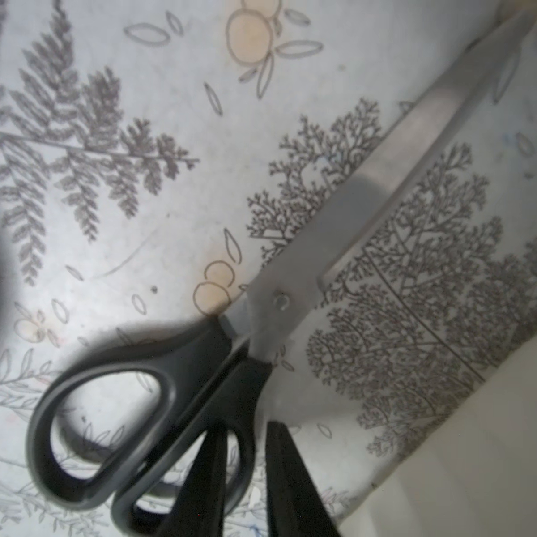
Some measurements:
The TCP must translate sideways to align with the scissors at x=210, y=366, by 1.1 centimeters left.
